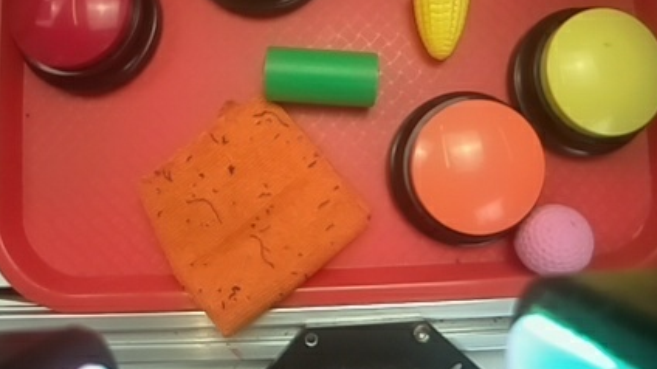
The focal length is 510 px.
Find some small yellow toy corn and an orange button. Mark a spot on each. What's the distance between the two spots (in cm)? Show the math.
Small yellow toy corn: pixel (443, 16), depth: about 28.2 cm
Orange button: pixel (474, 165), depth: about 26.2 cm
Offset across the image: about 8.4 cm
Depth offset = 28.2 - 26.2 = 2.0 cm
Straight-line distance = sqrt(offset across the image^2 + depth offset^2) = sqrt(8.4^2 + 2.0^2) = 8.6 cm
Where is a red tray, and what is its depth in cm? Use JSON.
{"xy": [85, 231], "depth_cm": 29.8}
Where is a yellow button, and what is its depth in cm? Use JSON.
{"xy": [601, 72], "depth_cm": 26.2}
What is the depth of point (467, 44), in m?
0.302
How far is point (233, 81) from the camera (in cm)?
30.2
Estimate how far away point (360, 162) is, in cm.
29.5
